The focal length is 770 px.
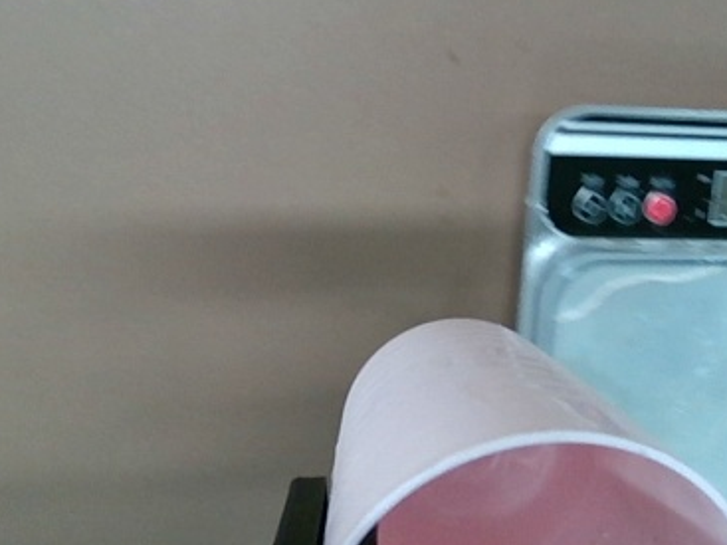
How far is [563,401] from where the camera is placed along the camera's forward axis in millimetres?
148

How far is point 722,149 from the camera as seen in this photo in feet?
0.963

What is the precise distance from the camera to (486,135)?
30.1 centimetres

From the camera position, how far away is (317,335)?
31.6 centimetres

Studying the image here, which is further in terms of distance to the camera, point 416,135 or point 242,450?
point 242,450

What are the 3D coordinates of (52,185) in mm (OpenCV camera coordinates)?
(-115, -33, 285)

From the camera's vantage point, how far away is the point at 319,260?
30.7cm

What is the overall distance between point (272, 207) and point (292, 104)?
1.59 inches

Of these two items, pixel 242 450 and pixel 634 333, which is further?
pixel 242 450

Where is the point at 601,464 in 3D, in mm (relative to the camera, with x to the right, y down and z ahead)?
(59, 47, 190)

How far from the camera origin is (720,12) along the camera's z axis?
299mm

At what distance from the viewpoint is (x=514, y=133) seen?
0.993 ft

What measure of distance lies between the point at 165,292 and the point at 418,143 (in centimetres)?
11.5

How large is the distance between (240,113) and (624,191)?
5.91 inches

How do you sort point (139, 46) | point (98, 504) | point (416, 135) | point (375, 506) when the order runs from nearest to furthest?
point (375, 506)
point (139, 46)
point (416, 135)
point (98, 504)

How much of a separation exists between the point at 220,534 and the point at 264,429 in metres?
0.052

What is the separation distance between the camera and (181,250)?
29.9cm
